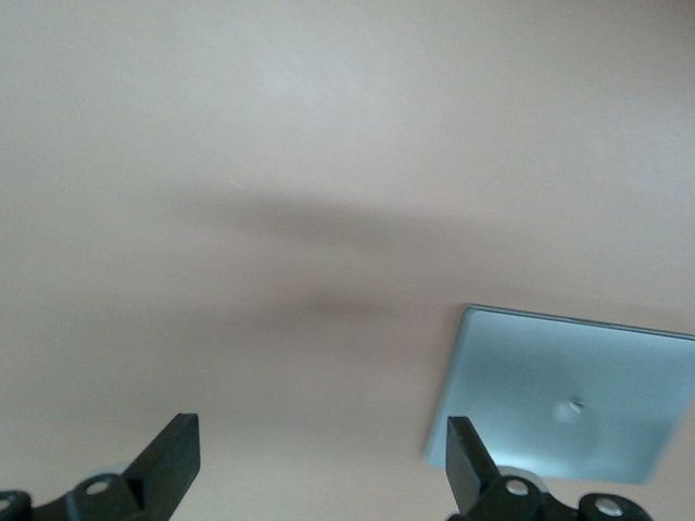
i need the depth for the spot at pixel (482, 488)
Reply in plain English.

In camera coordinates, the spot at pixel (482, 488) has a depth of 4 inches.

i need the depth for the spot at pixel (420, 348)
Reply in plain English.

In camera coordinates, the spot at pixel (420, 348) has a depth of 18 inches.

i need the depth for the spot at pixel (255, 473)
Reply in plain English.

In camera coordinates, the spot at pixel (255, 473) has a depth of 19 inches.

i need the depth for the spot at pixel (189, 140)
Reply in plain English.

In camera coordinates, the spot at pixel (189, 140) has a depth of 15 inches.

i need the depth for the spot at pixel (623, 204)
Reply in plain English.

In camera coordinates, the spot at pixel (623, 204) has a depth of 17 inches.

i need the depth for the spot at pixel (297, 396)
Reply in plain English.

In camera coordinates, the spot at pixel (297, 396) has a depth of 18 inches.

